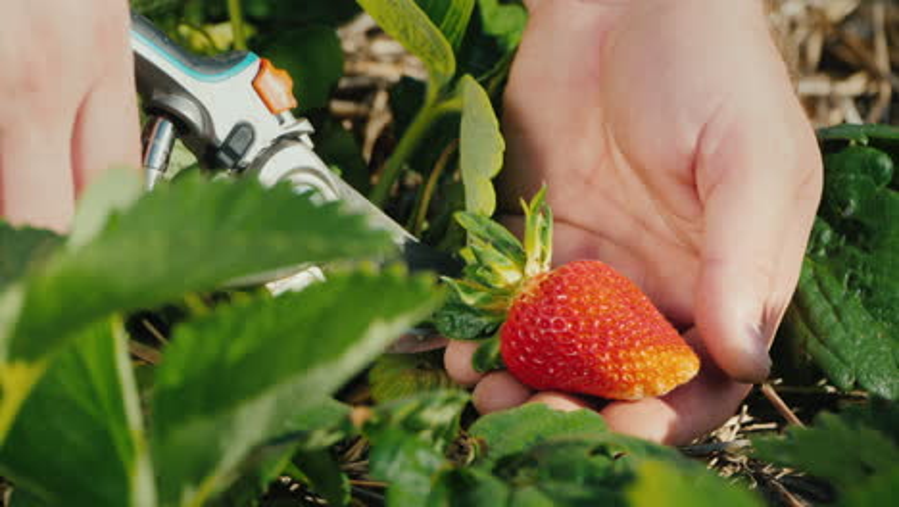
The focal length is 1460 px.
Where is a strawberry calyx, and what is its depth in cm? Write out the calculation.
Location: (494, 269)
Opposite edges: (450, 337), (544, 187)
Size in pixels = √((544 − 450)² + (337 − 187)²) = 177 px
Real size ≈ 4.3 cm
Distance from the camera = focal length × real size ÷ size in pixels = 1460 × 4.3 ÷ 177 = 35.5 cm
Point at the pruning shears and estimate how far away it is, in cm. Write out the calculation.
Location: (242, 125)
Opposite edges: (131, 45), (454, 267)
Size in pixels = √((454 − 131)² + (267 − 45)²) = 392 px
Real size ≈ 10.5 cm
Distance from the camera = focal length × real size ÷ size in pixels = 1460 × 10.5 ÷ 392 = 39.1 cm
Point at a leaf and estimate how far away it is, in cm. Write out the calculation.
Location: (479, 148)
Opposite edges: (469, 75), (485, 216)
Size in pixels = √((485 − 469)² + (216 − 75)²) = 142 px
Real size ≈ 3.6 cm
Distance from the camera = focal length × real size ÷ size in pixels = 1460 × 3.6 ÷ 142 = 37.0 cm
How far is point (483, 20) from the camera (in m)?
0.459
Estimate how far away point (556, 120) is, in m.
0.427
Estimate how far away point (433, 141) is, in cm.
46.5
